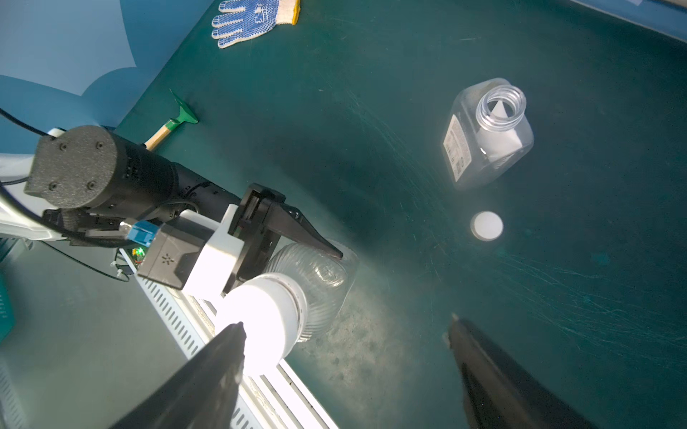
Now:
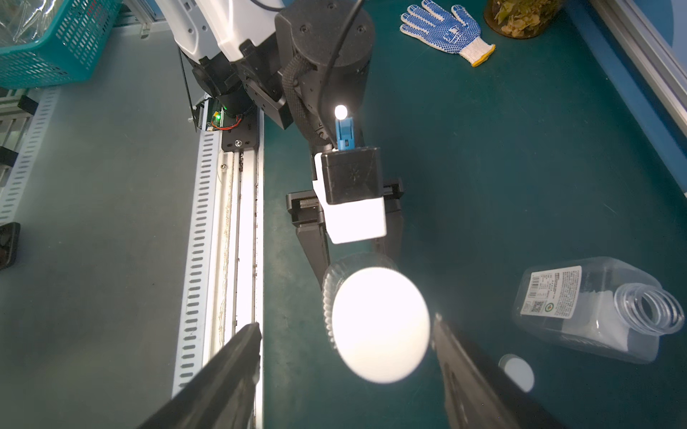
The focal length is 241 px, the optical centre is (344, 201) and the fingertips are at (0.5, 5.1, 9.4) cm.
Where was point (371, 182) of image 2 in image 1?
[188, 245]
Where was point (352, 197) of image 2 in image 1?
[189, 268]
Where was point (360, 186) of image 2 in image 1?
[184, 257]
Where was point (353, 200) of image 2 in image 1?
[191, 269]
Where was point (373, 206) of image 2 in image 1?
[209, 256]
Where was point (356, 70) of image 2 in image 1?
[124, 176]
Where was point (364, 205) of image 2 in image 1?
[202, 263]
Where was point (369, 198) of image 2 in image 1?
[199, 254]
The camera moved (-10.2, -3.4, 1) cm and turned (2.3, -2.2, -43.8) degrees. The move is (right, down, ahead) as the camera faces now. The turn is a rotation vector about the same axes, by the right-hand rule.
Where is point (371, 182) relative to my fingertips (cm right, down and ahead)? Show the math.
In image 1: (188, 245)
Lens distortion: small
Without the rotation = (188, 245) rotated by (-2.3, 2.2, 43.8) degrees = (209, 139)
Parallax in x = 209 - 371 = -162 px
Pixels from centre = 209 - 344 = -135 px
Depth = (focal length · move right - pixels from centre · move ahead) / parallax = (241 · (-10.2) - (-135) · 1) / (-162) = (-2458.2 - (-135)) / (-162) = -2323.2 / (-162) = 14.3 cm
Right of the camera = (x - centre x) · depth / focal length = (371 - 344) · 14.3 / 241 = 1.6 cm
Down from the camera = (y - centre y) · depth / focal length = (182 - 201) · 14.3 / 241 = -1.1 cm
Offset = (right, down, depth) - fingertips = (1.6, -1.1, 14.3) - (0.5, 5.1, 9.4) = (1.1, -6.2, 4.9) cm
Between the fingers? no
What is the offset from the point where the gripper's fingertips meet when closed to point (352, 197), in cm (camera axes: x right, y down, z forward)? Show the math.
In image 1: (189, 268)
Lens distortion: small
Without the rotation = (189, 268) rotated by (-2.3, 2.2, 43.8) degrees = (194, 155)
Parallax in x = 194 - 352 = -158 px
Pixels from centre = 194 - 344 = -150 px
Depth = (focal length · move right - pixels from centre · move ahead) / parallax = (241 · (-10.2) - (-150) · 1) / (-158) = (-2458.2 - (-150)) / (-158) = -2308.2 / (-158) = 14.6 cm
Right of the camera = (x - centre x) · depth / focal length = (352 - 344) · 14.6 / 241 = 0.5 cm
Down from the camera = (y - centre y) · depth / focal length = (197 - 201) · 14.6 / 241 = -0.2 cm
Offset = (right, down, depth) - fingertips = (0.5, -0.2, 14.6) - (0.5, 5.1, 9.4) = (0.0, -5.3, 5.2) cm
Between the fingers? no
